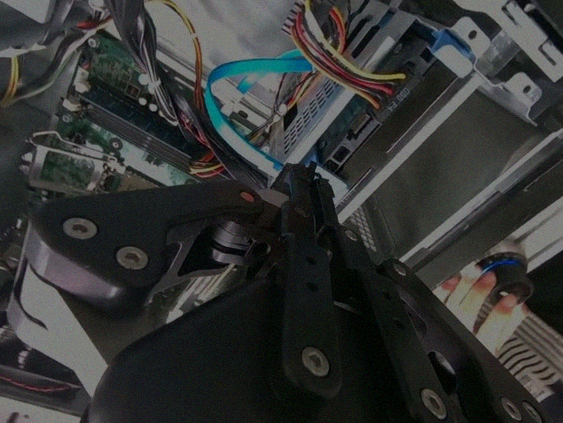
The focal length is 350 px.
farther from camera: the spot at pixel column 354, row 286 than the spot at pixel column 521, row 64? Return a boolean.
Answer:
False
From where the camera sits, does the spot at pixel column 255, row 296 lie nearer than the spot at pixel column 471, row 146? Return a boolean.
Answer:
True
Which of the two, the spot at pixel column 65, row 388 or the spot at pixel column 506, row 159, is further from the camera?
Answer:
The spot at pixel column 65, row 388
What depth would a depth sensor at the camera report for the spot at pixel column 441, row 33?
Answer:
About 5.3 in
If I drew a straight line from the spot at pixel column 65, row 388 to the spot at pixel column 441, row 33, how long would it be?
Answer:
About 13.9 in
